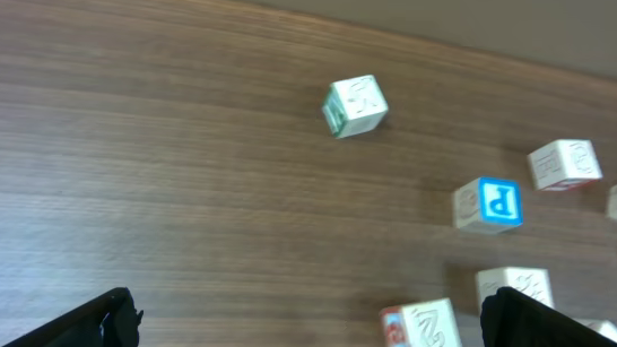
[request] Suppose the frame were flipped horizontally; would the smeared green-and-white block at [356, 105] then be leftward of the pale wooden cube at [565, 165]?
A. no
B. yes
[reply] A.
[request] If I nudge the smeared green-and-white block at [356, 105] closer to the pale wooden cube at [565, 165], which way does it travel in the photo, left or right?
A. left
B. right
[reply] B.
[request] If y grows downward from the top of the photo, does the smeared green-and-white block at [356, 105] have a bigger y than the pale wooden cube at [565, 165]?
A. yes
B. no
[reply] B.
